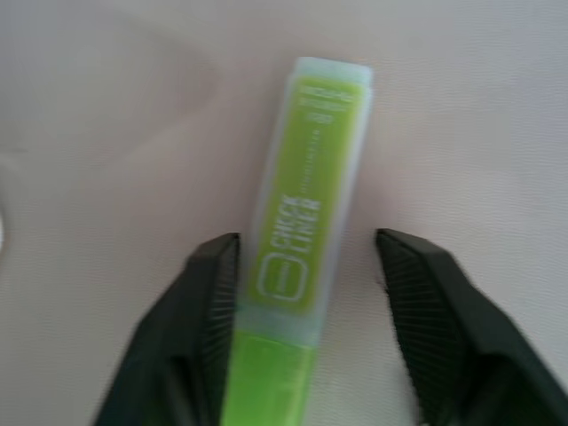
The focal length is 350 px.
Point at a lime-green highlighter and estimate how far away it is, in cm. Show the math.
Location: (290, 248)
Opposite edges: (249, 236), (337, 255)
Apparent size = sqrt((337 - 249)^2 + (255 - 236)^2) = 90 px
Actual size ≈ 2.4 cm
Distance = focal length * actual size / apparent size = 350 * 2.4 / 90 = 9.3 cm
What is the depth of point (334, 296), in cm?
9.9
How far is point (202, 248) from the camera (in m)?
0.085
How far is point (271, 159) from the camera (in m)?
0.095
